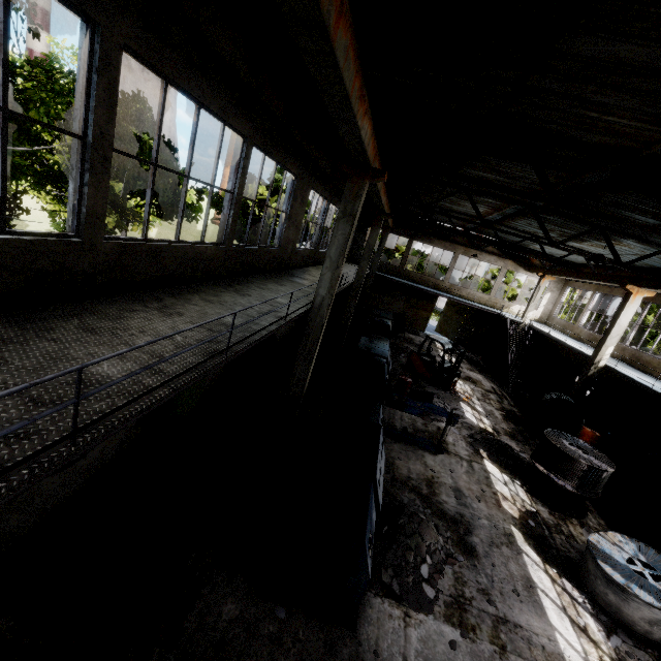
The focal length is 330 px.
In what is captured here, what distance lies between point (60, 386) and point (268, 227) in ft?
86.7

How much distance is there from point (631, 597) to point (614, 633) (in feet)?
2.78

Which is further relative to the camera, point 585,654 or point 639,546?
point 639,546

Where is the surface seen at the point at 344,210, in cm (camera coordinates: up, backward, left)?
(299, -822, -35)

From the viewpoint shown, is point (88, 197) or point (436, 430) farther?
point (436, 430)

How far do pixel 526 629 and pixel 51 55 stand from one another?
17073 mm

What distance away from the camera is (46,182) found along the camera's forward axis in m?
14.9

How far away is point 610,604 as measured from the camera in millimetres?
7328

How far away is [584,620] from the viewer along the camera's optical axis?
7105mm

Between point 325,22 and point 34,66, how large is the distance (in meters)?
9.25

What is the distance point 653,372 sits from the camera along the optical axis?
16.4 meters

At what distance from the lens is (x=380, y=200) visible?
13000 millimetres

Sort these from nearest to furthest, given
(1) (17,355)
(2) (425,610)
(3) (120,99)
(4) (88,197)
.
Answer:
1. (1) (17,355)
2. (4) (88,197)
3. (2) (425,610)
4. (3) (120,99)

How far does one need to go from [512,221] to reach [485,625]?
62.5 feet

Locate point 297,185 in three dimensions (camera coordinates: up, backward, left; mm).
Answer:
(5330, -12141, 1195)

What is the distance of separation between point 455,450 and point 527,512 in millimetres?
2797

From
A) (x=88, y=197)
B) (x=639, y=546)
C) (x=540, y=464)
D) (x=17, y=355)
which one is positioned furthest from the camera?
(x=540, y=464)

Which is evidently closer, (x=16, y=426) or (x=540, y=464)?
(x=16, y=426)

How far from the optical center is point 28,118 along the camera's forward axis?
3.68 metres

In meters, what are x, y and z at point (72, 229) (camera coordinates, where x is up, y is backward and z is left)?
(1.42, -4.65, 3.62)

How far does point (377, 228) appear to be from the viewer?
54.9ft

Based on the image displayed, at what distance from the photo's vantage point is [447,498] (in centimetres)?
956

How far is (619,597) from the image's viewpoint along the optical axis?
719 centimetres
